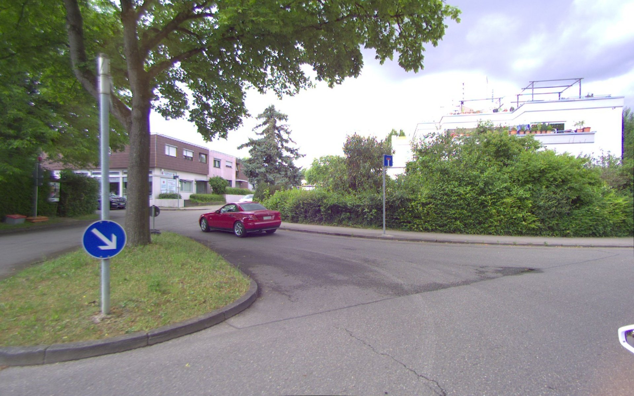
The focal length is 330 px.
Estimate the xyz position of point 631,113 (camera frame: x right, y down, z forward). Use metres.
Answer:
(31.75, -8.56, 33.10)

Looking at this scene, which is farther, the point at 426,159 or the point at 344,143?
the point at 344,143

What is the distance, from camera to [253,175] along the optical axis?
2318cm

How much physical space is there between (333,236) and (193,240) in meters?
4.79

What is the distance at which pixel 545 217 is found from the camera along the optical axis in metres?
13.1

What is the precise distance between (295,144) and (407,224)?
1371 centimetres

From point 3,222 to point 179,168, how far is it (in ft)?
75.8

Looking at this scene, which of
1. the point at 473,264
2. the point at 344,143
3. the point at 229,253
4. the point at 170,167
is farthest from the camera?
the point at 170,167

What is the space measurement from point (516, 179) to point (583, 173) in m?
3.79

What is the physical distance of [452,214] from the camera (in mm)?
13358

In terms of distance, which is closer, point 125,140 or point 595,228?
point 125,140

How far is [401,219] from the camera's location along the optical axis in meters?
14.0

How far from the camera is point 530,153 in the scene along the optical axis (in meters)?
13.4

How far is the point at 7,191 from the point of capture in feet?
48.3

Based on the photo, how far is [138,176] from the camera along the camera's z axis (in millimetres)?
7406

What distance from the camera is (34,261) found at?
6.25m

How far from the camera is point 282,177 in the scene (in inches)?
902

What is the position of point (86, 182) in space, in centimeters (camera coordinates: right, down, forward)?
(-1404, -101, 1954)

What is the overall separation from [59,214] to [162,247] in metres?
15.2

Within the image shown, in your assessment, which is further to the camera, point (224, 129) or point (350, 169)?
point (350, 169)

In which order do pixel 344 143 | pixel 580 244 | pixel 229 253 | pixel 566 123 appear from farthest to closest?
pixel 566 123 > pixel 344 143 > pixel 580 244 > pixel 229 253

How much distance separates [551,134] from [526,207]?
35.4 ft

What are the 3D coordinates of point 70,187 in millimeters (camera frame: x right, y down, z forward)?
(-14666, -738, 19129)
